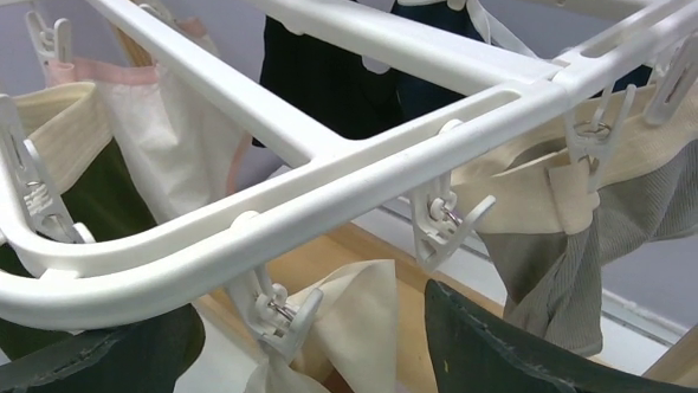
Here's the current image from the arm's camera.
the white clip at column 441, row 231 depth	7.0 inches
the white clip at column 441, row 231 left/right from fingers	2.0 inches to the right
